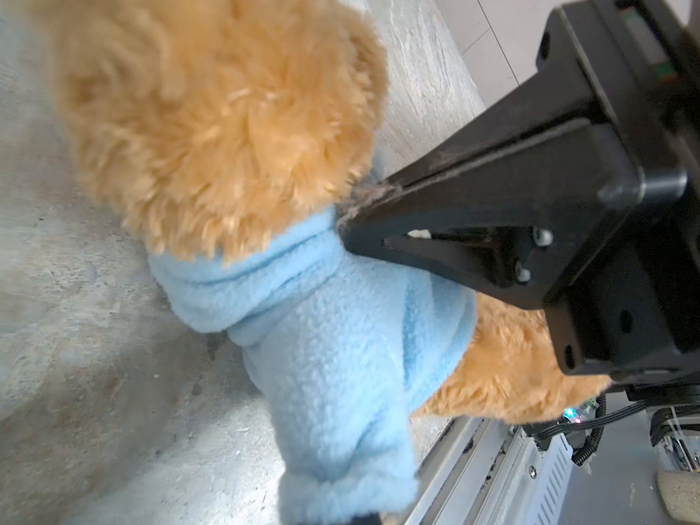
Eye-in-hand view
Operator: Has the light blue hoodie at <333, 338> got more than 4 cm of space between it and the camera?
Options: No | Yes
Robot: Yes
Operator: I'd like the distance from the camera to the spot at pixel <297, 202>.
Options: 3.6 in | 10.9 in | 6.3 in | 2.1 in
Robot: 3.6 in
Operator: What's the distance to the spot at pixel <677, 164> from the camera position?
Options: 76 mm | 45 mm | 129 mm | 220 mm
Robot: 76 mm
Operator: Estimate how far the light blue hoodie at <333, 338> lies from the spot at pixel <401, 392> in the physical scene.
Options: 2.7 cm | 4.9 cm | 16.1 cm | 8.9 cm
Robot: 2.7 cm
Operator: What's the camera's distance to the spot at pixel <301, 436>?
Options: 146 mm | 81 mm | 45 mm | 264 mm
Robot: 81 mm
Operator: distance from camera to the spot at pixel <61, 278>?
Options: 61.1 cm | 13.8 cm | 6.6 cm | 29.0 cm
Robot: 13.8 cm
